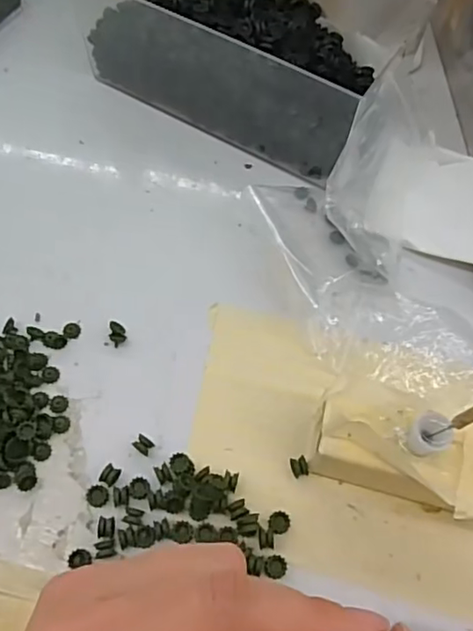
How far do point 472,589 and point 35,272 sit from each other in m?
0.246

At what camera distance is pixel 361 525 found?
0.246 meters

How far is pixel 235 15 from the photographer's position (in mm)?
322

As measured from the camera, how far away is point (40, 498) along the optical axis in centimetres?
24.7

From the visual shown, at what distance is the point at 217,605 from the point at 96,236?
0.704ft

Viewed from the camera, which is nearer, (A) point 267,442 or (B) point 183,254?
(A) point 267,442

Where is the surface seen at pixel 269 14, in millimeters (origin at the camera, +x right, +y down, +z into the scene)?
(18, -165, 316)

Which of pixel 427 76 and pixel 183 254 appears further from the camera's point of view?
pixel 427 76

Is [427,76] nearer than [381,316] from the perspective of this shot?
No

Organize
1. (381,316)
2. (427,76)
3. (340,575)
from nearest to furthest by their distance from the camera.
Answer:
1. (340,575)
2. (381,316)
3. (427,76)

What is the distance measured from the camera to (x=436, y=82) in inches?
14.70

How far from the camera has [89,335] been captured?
0.926 ft

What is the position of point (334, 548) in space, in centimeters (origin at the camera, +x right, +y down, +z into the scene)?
(4.1, 9.7, 24.1)

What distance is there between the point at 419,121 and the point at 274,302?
16.5 centimetres

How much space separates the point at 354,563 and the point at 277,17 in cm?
27.8

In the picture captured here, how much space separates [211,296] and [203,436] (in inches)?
2.85

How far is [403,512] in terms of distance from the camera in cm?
24.9

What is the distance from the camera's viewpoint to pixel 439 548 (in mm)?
241

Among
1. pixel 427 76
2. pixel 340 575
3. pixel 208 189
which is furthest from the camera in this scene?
pixel 427 76

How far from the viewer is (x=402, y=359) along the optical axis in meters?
0.275

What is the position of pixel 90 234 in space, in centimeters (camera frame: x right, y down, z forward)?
(-7.8, -4.3, 30.9)

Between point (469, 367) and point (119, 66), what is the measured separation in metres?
0.258

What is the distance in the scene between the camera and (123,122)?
350mm
